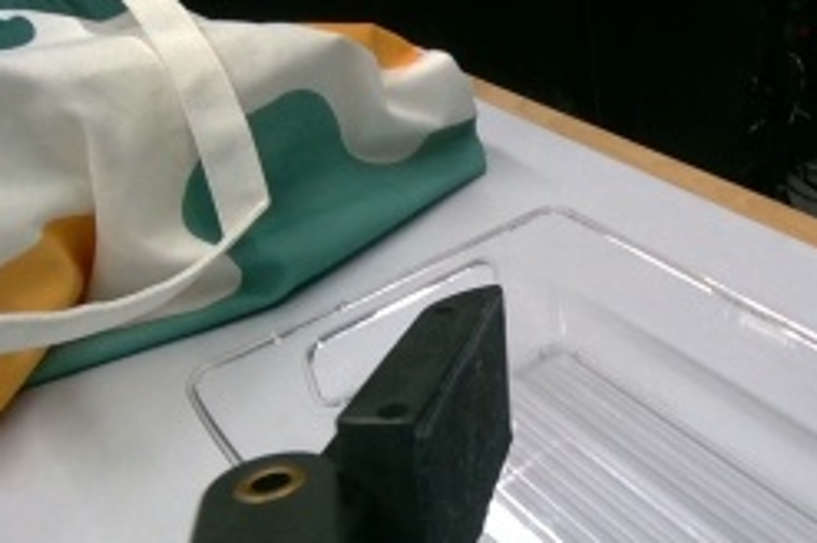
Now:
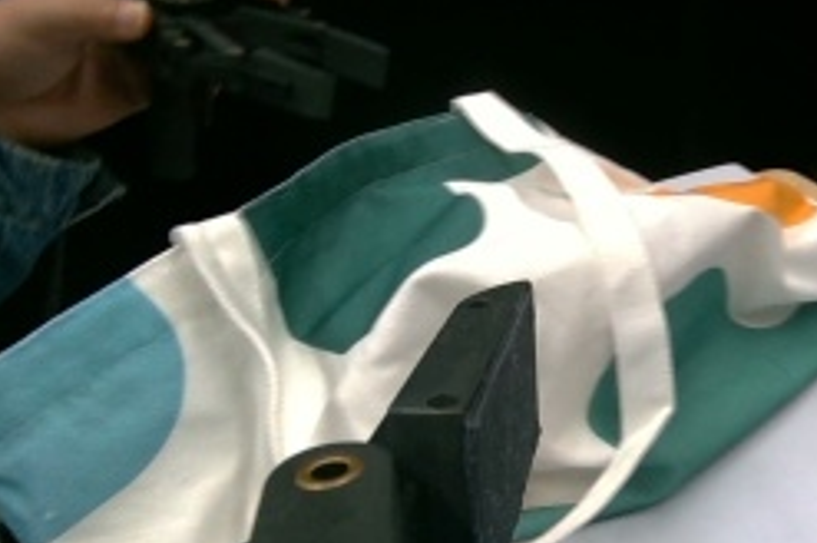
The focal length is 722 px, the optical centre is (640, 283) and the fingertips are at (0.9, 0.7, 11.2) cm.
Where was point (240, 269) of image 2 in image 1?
out of view
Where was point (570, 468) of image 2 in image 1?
[164, 264]
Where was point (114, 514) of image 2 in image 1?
out of view
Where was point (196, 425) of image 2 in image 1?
out of view
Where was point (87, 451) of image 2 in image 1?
out of view
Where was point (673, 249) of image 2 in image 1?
[253, 63]
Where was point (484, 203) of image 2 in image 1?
[35, 23]
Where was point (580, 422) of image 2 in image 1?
[177, 223]
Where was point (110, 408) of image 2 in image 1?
out of view
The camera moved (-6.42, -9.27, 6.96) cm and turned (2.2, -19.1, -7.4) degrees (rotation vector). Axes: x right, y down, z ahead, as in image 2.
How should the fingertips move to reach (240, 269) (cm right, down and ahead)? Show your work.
In image 1: out of view, so can't triangulate
Depth ≈ 26.3 cm
Right of the camera = (x - centre x) · depth / focal length = (240 - 640) · 26.3 / 722 = -14.6 cm
Down from the camera = (y - centre y) · depth / focal length = (269 - 283) · 26.3 / 722 = -0.5 cm
Offset = (right, down, depth) - fingertips = (-14.6, -0.5, 26.3) - (0.9, 0.7, 11.2) = (-15.5, -1.2, 15.1) cm
Would the fingertips close on that exact spot? no
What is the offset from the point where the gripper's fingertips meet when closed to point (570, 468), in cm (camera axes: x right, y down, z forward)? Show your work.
In image 1: (164, 264)
Lens distortion: small
Without the rotation = (164, 264) rotated by (-2.2, 19.1, 7.4) degrees = (460, 254)
Shift in y = 254 - 468 = -214 px
Pixels from centre = 254 - 283 = -29 px
Depth = (focal length · move down - pixels from centre · move ahead) / shift = (722 · (-9.27) - (-29) · 6.96) / (-214) = (-6692.94 - (-201.84)) / (-214) = -6491.1 / (-214) = 30.3 cm
Right of the camera = (x - centre x) · depth / focal length = (570 - 640) · 30.3 / 722 = -2.9 cm
Down from the camera = (y - centre y) · depth / focal length = (468 - 283) · 30.3 / 722 = 7.8 cm
Offset = (right, down, depth) - fingertips = (-2.9, 7.8, 30.3) - (0.9, 0.7, 11.2) = (-3.8, 7.1, 19.1) cm
Would the fingertips close on that exact spot? no
